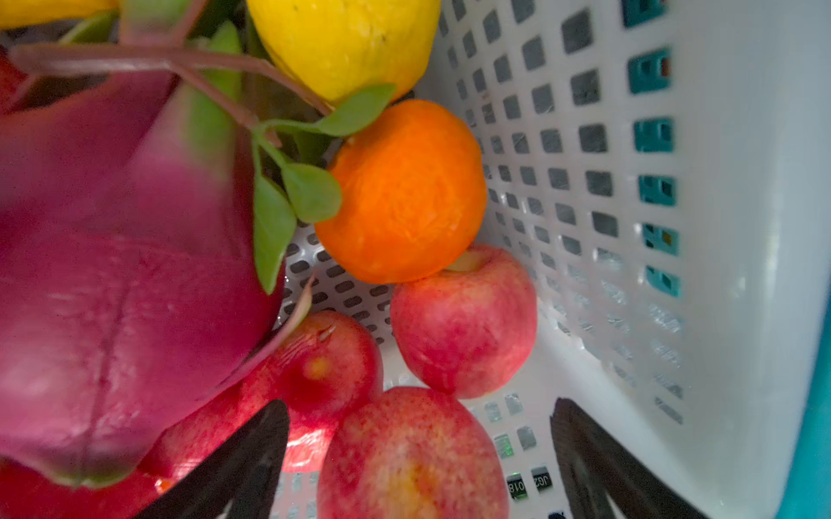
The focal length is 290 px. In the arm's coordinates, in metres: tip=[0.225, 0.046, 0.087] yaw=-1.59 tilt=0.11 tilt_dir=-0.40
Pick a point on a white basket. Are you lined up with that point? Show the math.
White basket: at (688, 372)
Spot straight below the gripper: (416, 409)
Gap right in the image: about 0.063 m
Gap up in the image: about 0.030 m
Image right, in the arm's axes = (cos(yaw), sin(yaw)) = (cos(-1.59), sin(-1.59)) = (-0.019, -1.000)
Image up, in the arm's axes = (-sin(yaw), cos(yaw)) = (1.000, -0.019)
Move = gap right * image right + gap up * image up = 0.063 * (-0.019, -1.000) + 0.030 * (1.000, -0.019) = (0.029, -0.064) m
New position = tip + move = (0.225, 0.046) + (0.029, -0.064) = (0.254, -0.018) m
Length of the move = sqrt(0.029^2 + (-0.064)^2) = 0.070 m
Lined up (within 0.02 m)? 0.070 >= 0.02, so no
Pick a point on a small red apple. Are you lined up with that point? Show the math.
Small red apple: at (463, 314)
Spot straight below the gripper: (416, 409)
Gap right in the image: about 0.018 m
Gap up in the image: about 0.021 m
Image right, in the arm's axes = (cos(yaw), sin(yaw)) = (cos(-1.59), sin(-1.59)) = (-0.019, -1.000)
Image up, in the arm's axes = (-sin(yaw), cos(yaw)) = (1.000, -0.019)
Move = gap right * image right + gap up * image up = 0.018 * (-0.019, -1.000) + 0.021 * (1.000, -0.019) = (0.021, -0.018) m
New position = tip + move = (0.225, 0.046) + (0.021, -0.018) = (0.246, 0.028) m
Length of the move = sqrt(0.021^2 + (-0.018)^2) = 0.028 m
Lined up (within 0.02 m)? 0.028 >= 0.02, so no
